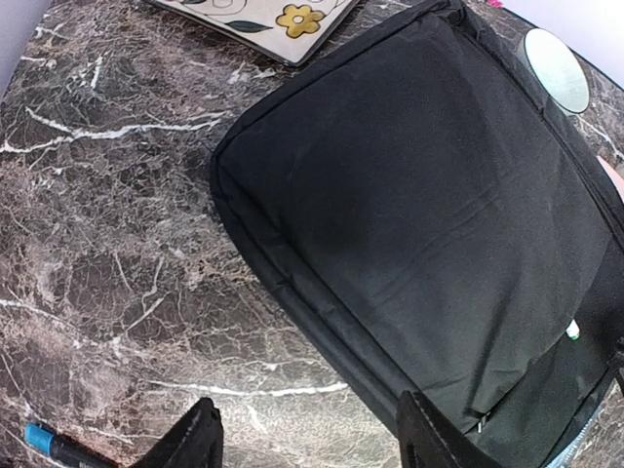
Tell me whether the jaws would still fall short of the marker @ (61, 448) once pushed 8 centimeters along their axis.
nope
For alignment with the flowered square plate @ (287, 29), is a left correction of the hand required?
yep
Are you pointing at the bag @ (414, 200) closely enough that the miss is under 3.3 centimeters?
nope
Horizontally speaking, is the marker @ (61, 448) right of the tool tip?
nope
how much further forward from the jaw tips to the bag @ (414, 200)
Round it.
Approx. 14 centimeters.
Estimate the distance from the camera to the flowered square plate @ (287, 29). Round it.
Around 28 centimeters.
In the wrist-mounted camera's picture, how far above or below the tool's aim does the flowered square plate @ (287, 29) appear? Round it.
Target offset 15 centimeters up.
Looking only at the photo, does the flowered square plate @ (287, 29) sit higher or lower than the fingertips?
The flowered square plate @ (287, 29) is higher in the photo.
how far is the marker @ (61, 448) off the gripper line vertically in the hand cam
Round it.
Around 19 centimeters down, I think.
